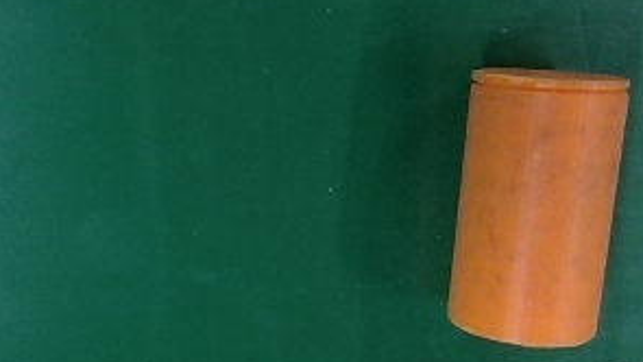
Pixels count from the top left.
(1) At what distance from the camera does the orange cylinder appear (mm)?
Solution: 304
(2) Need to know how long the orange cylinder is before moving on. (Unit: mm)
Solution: 84
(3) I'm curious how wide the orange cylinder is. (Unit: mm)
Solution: 45
